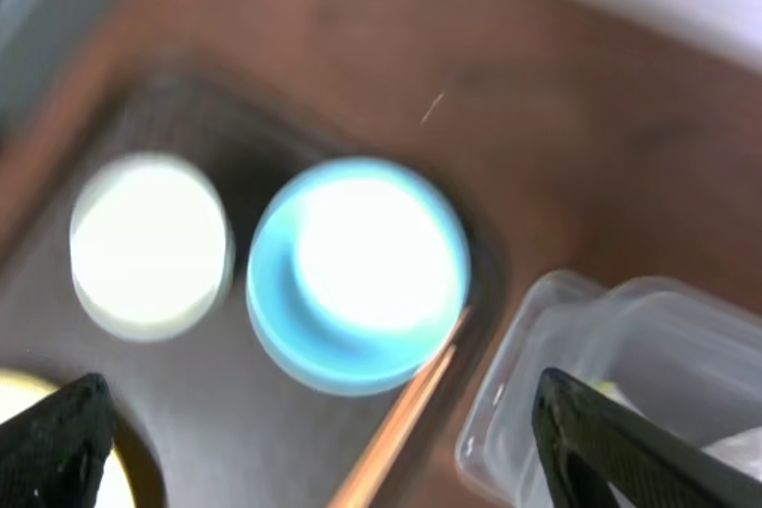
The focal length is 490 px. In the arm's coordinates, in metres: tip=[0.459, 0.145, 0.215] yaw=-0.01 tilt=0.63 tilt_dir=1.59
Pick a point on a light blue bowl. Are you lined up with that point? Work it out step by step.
Light blue bowl: pixel (349, 362)
Where the gripper would land if it went straight down: (320, 362)
Offset right in the picture ≈ 0.018 m
Offset up in the picture ≈ -0.001 m
Picture right, in the arm's axes = (cos(yaw), sin(yaw)) = (cos(-0.01), sin(-0.01)) = (1.000, -0.010)
Picture up, in the arm's axes = (-sin(yaw), cos(yaw)) = (0.010, 1.000)
Move = offset right * picture right + offset up * picture up = 0.018 * (1.000, -0.010) + (-0.001) * (0.010, 1.000) = (0.018, -0.001) m
Target = tip + move = (0.459, 0.145) + (0.018, -0.001) = (0.477, 0.144) m
Distance to move = sqrt(0.018^2 + (-0.001)^2) = 0.018 m
Lined up (within 0.02 m)? 0.018 < 0.02, so yes
